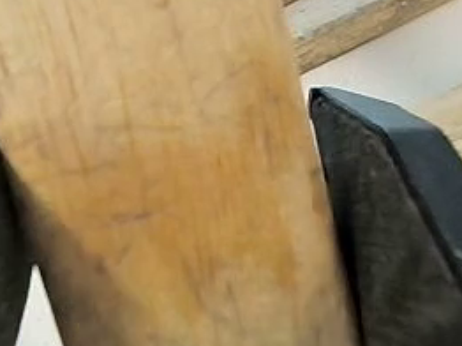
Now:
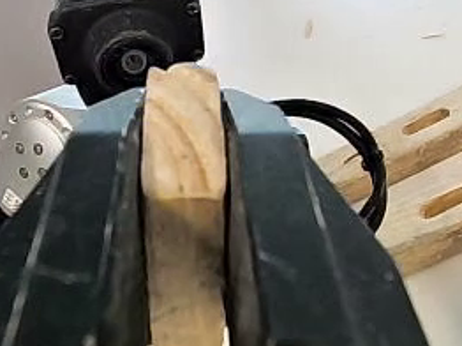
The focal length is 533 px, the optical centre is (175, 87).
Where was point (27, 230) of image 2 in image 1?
on the gripper
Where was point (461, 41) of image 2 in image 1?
out of view
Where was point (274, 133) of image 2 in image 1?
on the gripper
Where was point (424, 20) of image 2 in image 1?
out of view
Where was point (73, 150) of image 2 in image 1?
on the gripper
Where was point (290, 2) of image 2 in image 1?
out of view
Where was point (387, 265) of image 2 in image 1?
on the gripper
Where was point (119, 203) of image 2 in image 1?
on the gripper
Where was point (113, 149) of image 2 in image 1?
on the gripper
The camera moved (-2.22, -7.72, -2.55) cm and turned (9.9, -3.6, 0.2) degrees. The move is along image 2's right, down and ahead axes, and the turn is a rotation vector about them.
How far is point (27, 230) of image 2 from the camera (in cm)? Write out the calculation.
In image 1: it moves with the camera, so can't triangulate
Depth by eye ≈ 6.6 cm
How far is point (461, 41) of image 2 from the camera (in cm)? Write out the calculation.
In image 1: out of view, so can't triangulate
Depth by eye ≈ 42.3 cm
